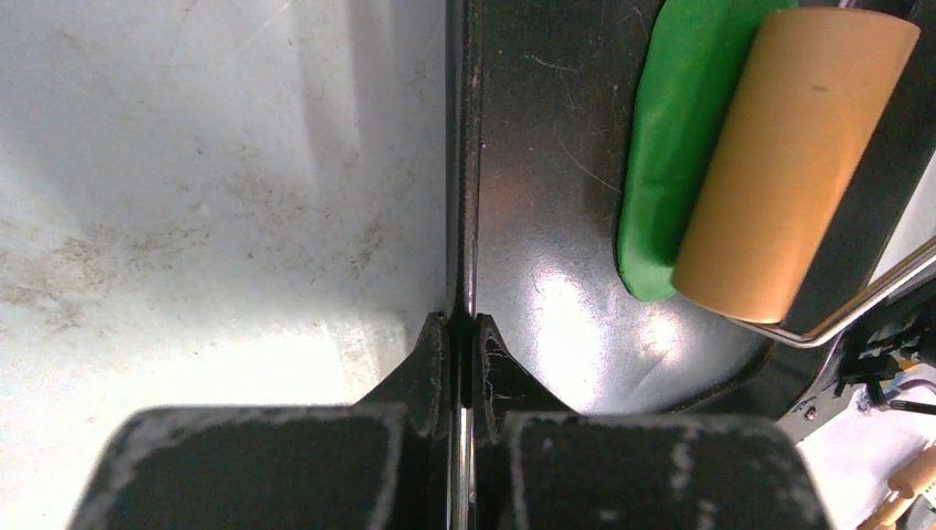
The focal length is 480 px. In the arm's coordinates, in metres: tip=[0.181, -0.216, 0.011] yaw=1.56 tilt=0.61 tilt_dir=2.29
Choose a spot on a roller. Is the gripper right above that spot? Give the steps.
Roller: pixel (830, 54)
Spot straight below the gripper: (454, 312)
Error right in the image: about 0.104 m
Error up in the image: about 0.076 m
Image right, in the arm's axes = (cos(yaw), sin(yaw)) = (cos(1.56), sin(1.56)) = (0.011, 1.000)
Image up, in the arm's axes = (-sin(yaw), cos(yaw)) = (-1.000, 0.011)
Move = error right * image right + error up * image up = 0.104 * (0.011, 1.000) + 0.076 * (-1.000, 0.011) = (-0.075, 0.105) m
Target = tip + move = (0.181, -0.216) + (-0.075, 0.105) = (0.106, -0.111) m
Distance to move = sqrt((-0.075)^2 + 0.105^2) = 0.129 m
Lined up (within 0.02 m)? 0.129 >= 0.02, so no
